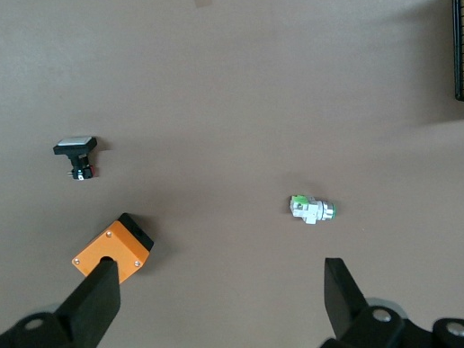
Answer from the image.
<question>Can you tell how far the orange box at (114,245) is from the camera (cm)? Leave out the unit.</question>
<answer>48.4</answer>
<question>can u tell if the orange box at (114,245) is left or right of gripper</question>
<answer>left</answer>
